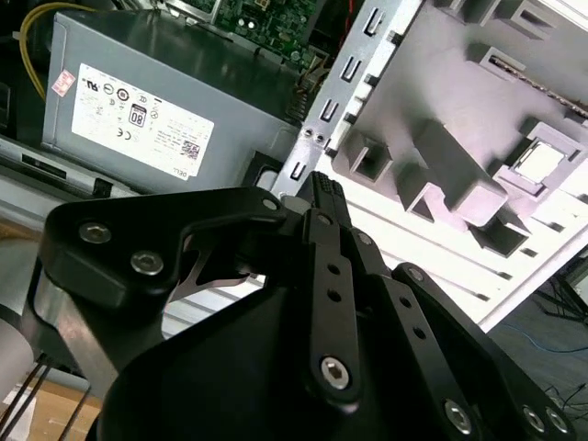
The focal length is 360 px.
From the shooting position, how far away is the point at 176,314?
51.4 centimetres

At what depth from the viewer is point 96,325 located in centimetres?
7.0

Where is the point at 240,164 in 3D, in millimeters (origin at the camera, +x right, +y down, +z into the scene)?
(-32, -32, 218)

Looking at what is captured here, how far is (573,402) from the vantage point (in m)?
1.888

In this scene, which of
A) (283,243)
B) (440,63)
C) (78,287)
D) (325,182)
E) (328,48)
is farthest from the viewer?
(440,63)

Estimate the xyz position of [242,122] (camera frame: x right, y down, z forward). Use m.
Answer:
(-0.029, -0.054, 0.205)

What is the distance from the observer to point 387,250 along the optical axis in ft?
1.426

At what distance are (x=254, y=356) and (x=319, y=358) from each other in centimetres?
1.3

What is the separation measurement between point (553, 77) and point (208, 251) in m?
0.360

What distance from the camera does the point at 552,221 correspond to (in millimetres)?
400

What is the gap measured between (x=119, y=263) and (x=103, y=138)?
174mm

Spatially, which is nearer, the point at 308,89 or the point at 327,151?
the point at 308,89

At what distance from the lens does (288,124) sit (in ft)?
0.668

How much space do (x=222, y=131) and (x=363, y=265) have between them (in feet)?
0.432

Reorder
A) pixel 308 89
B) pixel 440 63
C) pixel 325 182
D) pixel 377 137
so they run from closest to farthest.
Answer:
pixel 325 182, pixel 308 89, pixel 440 63, pixel 377 137

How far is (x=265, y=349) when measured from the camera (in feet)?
0.234

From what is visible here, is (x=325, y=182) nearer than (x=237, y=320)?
No

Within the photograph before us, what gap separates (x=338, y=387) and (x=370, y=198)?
0.351 m

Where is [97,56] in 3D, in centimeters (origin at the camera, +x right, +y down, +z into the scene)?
(-10.5, -8.7, 19.3)

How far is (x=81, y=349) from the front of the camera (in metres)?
0.072

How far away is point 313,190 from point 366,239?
34 mm

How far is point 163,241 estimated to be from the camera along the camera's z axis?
0.082 metres

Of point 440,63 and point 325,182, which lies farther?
point 440,63
